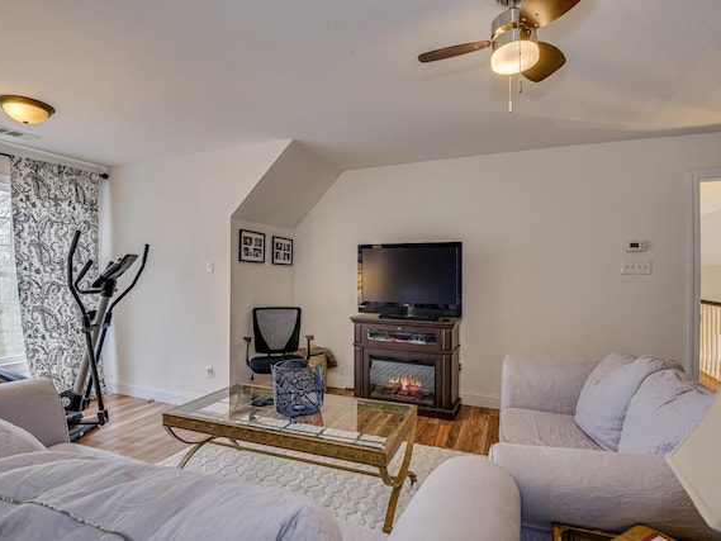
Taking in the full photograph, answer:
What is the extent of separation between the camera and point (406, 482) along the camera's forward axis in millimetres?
2305

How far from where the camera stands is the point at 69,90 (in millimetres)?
2346

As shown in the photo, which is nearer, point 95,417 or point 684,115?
point 684,115

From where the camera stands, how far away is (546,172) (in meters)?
3.50

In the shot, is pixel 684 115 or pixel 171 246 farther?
pixel 171 246

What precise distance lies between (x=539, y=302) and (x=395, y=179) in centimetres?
184

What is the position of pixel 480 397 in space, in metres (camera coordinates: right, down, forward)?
(1.15, 1.21, 3.68)

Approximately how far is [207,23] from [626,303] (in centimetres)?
363

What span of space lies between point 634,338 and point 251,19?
3639 millimetres

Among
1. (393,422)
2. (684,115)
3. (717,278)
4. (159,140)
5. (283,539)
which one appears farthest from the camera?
(717,278)

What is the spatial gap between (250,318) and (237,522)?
3.32m

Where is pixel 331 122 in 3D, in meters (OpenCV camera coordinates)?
(-0.22, -1.11, 2.88)

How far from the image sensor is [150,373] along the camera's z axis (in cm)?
388

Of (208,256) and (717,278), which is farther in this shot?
(717,278)

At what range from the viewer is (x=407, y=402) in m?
3.53

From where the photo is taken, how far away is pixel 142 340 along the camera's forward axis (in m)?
3.92

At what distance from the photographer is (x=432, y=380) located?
3.51 m

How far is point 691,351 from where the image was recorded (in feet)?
10.2

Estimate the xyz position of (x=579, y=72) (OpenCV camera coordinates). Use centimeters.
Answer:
(123, -111, 217)

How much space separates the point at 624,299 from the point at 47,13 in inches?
165

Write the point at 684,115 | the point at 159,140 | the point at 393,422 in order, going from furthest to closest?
the point at 159,140 → the point at 684,115 → the point at 393,422

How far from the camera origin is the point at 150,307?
3.89 metres

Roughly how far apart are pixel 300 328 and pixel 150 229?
1.87 meters
